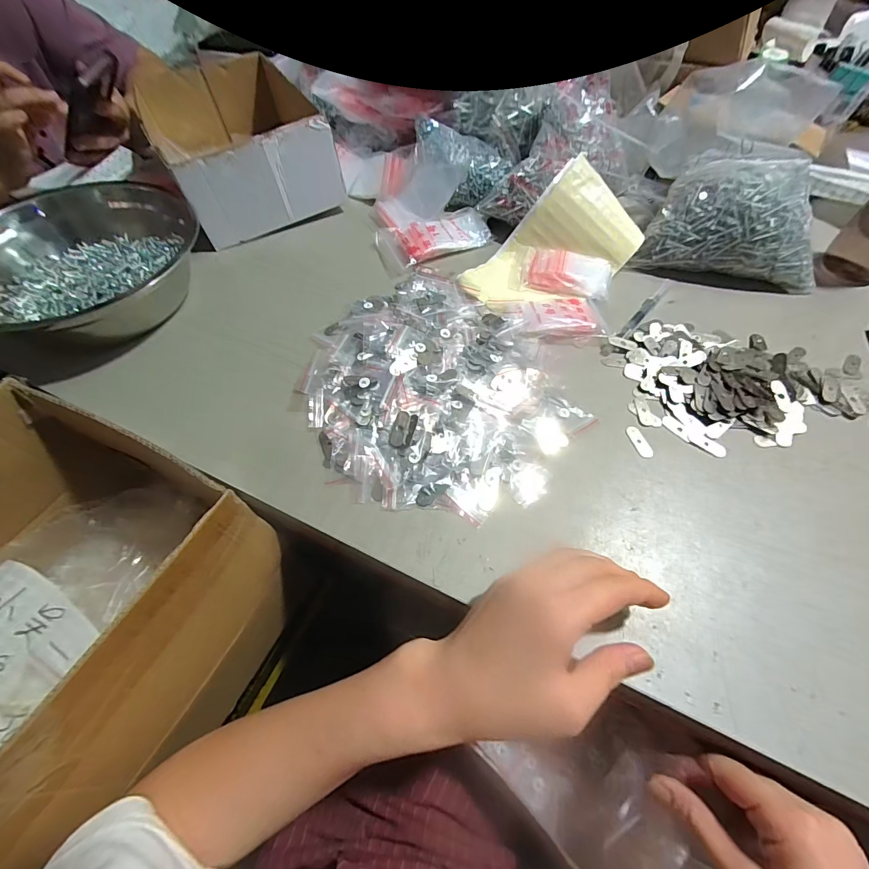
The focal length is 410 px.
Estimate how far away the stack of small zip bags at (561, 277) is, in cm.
47.7
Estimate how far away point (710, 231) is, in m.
0.425
